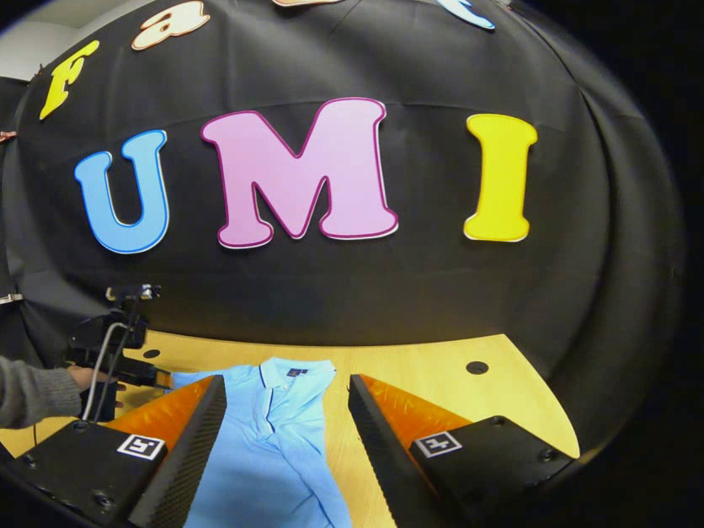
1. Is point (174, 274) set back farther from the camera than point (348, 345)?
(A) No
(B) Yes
A
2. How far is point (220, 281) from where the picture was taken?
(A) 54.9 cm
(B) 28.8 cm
A
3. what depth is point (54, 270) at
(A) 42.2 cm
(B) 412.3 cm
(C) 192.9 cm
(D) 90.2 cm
A
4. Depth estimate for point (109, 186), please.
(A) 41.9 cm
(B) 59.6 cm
A
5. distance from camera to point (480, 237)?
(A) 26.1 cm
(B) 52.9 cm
B
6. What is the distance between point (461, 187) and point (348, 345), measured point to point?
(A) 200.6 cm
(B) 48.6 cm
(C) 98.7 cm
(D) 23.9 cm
B
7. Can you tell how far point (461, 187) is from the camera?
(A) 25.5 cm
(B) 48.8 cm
B
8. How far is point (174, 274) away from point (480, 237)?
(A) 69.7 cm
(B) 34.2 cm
A
